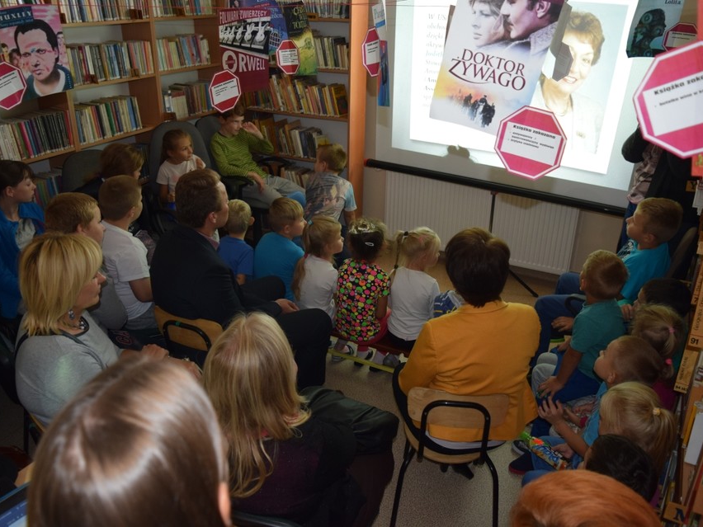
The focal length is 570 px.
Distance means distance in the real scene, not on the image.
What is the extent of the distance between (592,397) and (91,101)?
12.6 ft

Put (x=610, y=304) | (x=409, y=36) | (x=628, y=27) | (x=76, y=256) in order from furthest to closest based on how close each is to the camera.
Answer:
(x=409, y=36), (x=628, y=27), (x=610, y=304), (x=76, y=256)

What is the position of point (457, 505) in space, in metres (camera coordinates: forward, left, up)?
(2.41, -0.45, -1.02)

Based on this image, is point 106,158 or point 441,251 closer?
point 106,158

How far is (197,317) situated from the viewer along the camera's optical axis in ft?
7.85

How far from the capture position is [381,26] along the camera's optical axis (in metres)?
2.67

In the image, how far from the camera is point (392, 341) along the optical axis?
2768 millimetres

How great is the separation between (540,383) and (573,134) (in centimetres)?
196

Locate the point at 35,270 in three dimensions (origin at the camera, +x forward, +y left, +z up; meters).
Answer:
(1.78, 1.01, -0.02)

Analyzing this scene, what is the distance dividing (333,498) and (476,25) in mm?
1457

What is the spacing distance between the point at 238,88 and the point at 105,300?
4.51 ft

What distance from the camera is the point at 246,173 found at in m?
4.50

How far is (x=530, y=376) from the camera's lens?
2641mm

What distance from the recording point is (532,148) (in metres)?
1.68

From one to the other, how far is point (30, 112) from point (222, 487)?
3910mm

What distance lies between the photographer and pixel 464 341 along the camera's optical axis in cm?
190

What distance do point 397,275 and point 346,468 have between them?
1.23 m

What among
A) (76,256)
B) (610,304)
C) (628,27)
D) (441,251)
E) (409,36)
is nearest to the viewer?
(76,256)

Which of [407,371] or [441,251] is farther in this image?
[441,251]

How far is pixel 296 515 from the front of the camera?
4.92 ft

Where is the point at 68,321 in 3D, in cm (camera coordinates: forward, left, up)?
(189, 95, -19)

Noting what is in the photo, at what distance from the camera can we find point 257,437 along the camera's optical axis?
1.44 m
